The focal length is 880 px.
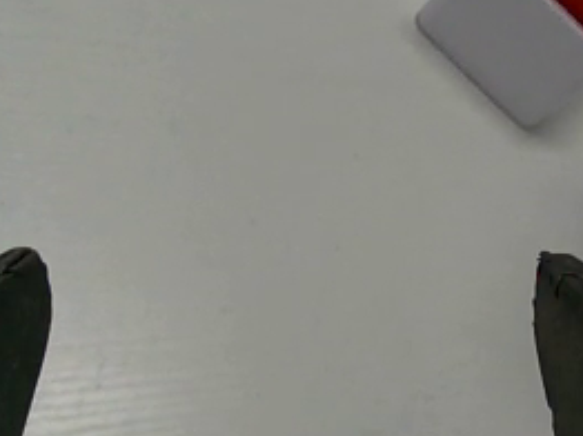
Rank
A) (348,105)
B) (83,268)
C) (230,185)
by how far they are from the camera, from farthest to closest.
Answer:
(348,105)
(230,185)
(83,268)

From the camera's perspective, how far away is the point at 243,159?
390 mm

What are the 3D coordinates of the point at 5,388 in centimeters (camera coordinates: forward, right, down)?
(13.3, -4.3, 2.5)

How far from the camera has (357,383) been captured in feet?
1.202

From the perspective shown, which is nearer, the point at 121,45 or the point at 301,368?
the point at 301,368

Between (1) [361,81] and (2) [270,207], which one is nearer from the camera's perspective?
(2) [270,207]

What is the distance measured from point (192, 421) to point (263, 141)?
5.25 inches

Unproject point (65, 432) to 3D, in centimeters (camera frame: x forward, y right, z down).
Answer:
(30.7, -7.8, 7.4)

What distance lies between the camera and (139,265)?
1.134 ft

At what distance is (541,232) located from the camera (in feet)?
1.493

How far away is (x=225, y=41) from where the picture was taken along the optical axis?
41.5 cm

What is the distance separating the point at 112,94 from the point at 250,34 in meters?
0.084

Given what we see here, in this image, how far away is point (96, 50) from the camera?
380 millimetres

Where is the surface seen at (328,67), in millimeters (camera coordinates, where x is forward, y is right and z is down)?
(437, 19, -76)

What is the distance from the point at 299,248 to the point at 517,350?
0.118 metres

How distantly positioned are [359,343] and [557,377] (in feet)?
0.801

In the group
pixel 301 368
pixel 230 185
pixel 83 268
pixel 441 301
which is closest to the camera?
pixel 83 268

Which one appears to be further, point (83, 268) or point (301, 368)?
point (301, 368)

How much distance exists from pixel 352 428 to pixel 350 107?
0.520 feet

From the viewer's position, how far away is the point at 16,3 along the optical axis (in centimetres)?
37.2

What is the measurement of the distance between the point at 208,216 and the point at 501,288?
153mm

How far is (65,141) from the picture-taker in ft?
1.164

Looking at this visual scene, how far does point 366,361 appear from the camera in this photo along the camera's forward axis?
0.373 m
